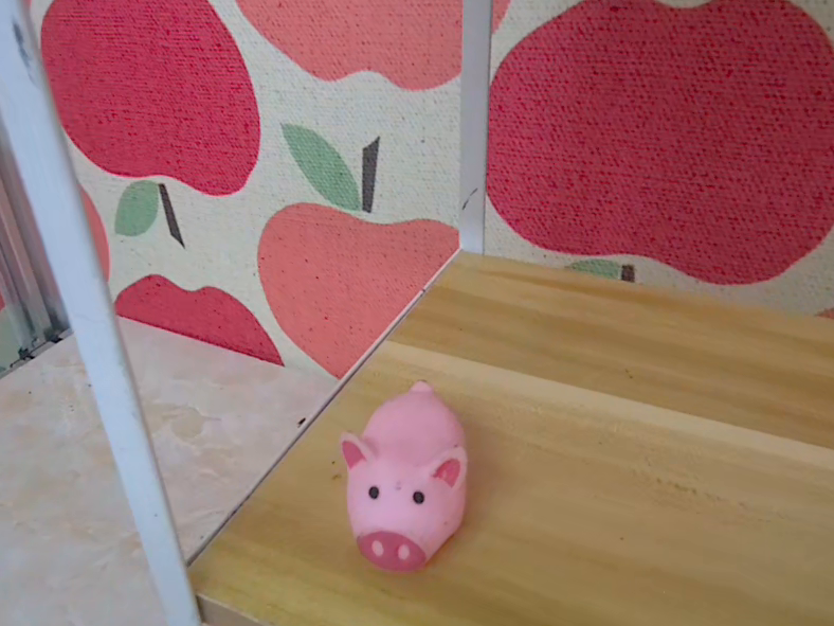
Not the length, the width: how wide is the small pink plastic pig at pixel x=409, y=459?
around 3.0 cm
How far does the small pink plastic pig at pixel x=409, y=459 extend at its longest?
around 4.4 cm
Let me know the depth of the small pink plastic pig at pixel x=409, y=459.
around 17.7 cm
